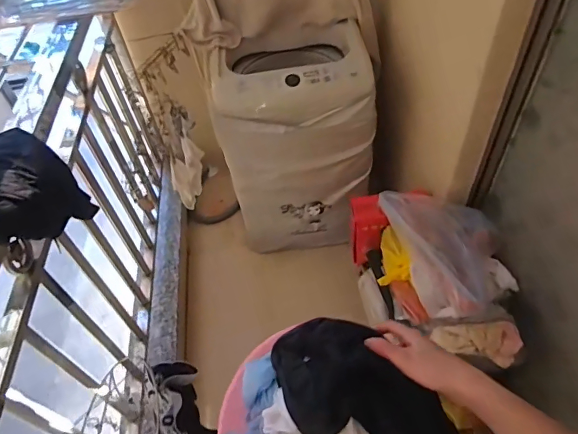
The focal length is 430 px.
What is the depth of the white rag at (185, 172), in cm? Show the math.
Edges: (188, 137), (186, 208)
Real span ≈ 22.7 cm
Span in the image = √((188 - 186)² + (208 - 137)²) = 71 px
Depth = focal length · real span / span in the image = 430 · 22.7 / 71 = 137.5 cm
